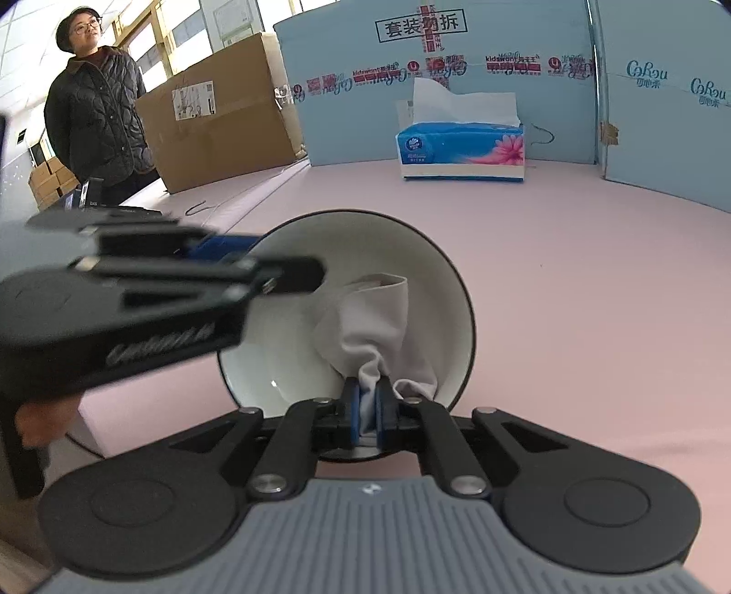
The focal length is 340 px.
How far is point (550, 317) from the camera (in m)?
0.191
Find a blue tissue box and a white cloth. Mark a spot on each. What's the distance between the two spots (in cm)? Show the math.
Blue tissue box: pixel (432, 149), depth ≈ 36.8 cm
White cloth: pixel (361, 335), depth ≈ 13.6 cm
Difference across the image ≈ 20.9 cm
Depth difference = 36.8 - 13.6 = 23.2 cm
Total distance = √(difference across the image² + depth difference²) = √(20.9² + 23.2²) = 31.2 cm
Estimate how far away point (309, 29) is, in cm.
39.2
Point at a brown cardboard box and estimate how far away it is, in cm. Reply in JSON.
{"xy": [227, 126], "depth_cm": 58.7}
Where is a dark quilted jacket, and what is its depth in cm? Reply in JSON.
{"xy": [108, 124], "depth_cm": 85.6}
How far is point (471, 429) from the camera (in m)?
0.085
